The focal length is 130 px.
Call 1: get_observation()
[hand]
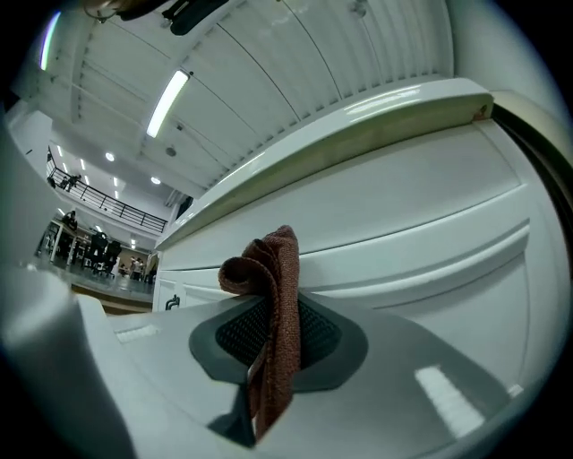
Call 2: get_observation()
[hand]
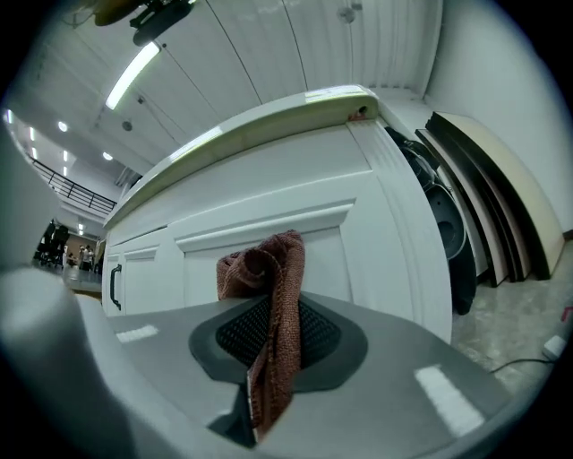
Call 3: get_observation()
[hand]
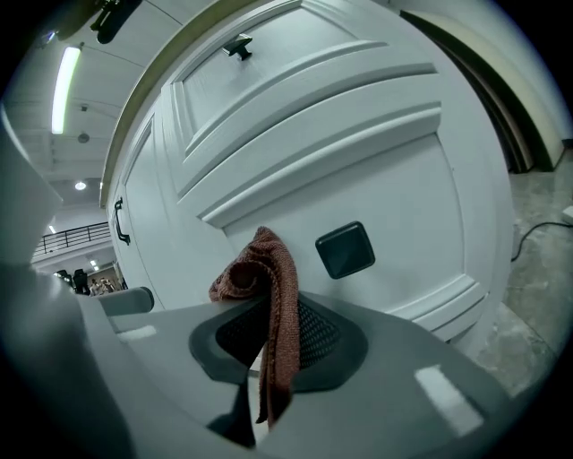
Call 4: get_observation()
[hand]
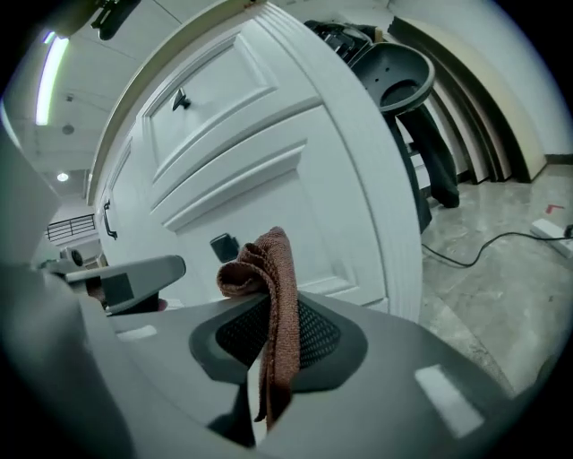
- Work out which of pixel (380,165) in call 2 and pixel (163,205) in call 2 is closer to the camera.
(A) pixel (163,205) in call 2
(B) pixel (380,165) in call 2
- B
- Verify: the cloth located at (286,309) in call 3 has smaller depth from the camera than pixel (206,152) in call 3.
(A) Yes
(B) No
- A
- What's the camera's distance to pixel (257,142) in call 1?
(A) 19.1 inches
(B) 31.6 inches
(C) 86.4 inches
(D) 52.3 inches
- C
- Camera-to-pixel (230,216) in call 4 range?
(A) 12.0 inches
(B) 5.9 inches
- B
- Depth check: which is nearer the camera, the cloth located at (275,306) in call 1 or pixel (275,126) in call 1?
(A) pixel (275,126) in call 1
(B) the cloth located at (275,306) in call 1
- B
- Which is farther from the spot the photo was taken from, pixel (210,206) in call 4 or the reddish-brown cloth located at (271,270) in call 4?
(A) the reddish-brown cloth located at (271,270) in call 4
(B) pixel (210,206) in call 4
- B
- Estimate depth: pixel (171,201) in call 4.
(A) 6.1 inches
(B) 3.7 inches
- A
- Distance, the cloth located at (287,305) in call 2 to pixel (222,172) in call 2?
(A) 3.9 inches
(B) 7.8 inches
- B
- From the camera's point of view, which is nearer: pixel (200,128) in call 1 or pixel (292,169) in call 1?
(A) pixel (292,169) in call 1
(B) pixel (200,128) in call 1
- A
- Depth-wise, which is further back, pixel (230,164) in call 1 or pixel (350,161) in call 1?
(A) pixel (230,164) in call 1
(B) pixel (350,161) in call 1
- A
